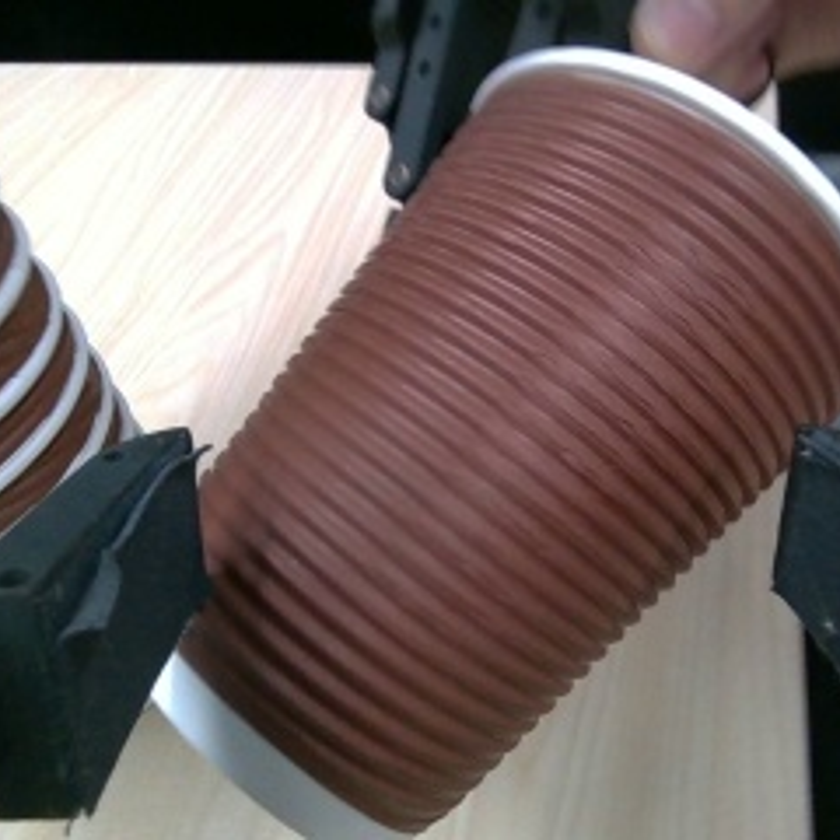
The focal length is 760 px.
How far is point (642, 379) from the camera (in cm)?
10.6
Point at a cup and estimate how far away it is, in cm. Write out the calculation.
Location: (512, 435)
Endpoints: (186, 731), (777, 134)
Span in the image = √((777 - 186)² + (731 - 134)²) = 840 px
Physical span ≈ 12.5 cm
Depth = focal length · physical span / span in the image = 760 · 12.5 / 840 = 11.3 cm
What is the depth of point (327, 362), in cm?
12.0
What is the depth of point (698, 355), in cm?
10.7
